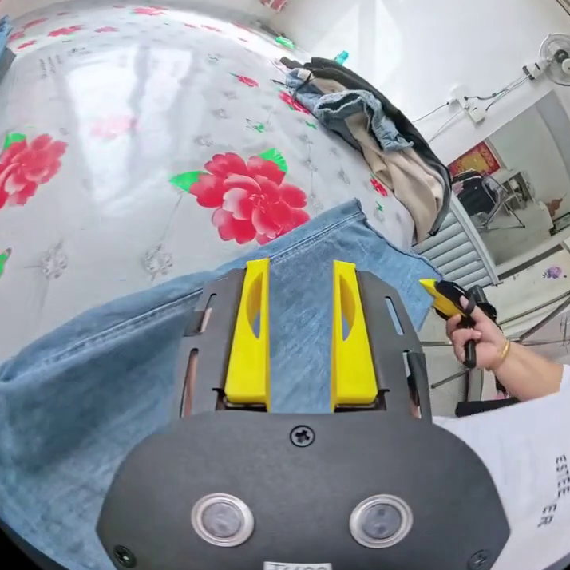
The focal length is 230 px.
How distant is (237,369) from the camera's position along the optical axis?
0.072m

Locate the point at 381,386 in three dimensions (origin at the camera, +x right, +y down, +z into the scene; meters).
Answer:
(0.030, 0.033, 0.064)

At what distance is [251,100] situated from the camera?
0.501 meters

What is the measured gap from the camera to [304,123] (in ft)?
1.953

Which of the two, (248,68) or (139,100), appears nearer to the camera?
(139,100)

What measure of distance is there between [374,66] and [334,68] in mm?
1252

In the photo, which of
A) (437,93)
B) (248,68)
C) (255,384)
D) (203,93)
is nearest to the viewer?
(255,384)

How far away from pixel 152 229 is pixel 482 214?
4.154 m

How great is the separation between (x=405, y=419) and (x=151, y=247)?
11.11 inches

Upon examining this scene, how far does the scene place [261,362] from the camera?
0.241 feet

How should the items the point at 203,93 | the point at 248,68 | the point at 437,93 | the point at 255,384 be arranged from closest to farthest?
the point at 255,384
the point at 203,93
the point at 248,68
the point at 437,93

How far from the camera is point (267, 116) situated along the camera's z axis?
49.8 centimetres

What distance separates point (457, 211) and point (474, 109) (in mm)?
922

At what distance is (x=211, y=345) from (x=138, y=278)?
200mm

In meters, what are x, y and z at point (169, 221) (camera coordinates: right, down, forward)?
(-0.151, -0.078, 0.265)

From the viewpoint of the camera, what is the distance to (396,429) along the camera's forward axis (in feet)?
0.156

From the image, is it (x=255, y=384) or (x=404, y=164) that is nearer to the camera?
(x=255, y=384)

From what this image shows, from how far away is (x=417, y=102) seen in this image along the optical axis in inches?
49.62

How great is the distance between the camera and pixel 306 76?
0.658 m

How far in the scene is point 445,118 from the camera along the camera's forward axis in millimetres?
1225

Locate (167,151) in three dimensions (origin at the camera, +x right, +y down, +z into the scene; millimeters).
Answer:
(-198, -211, 300)

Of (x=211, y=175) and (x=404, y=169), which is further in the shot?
(x=404, y=169)

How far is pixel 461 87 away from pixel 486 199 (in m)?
2.316
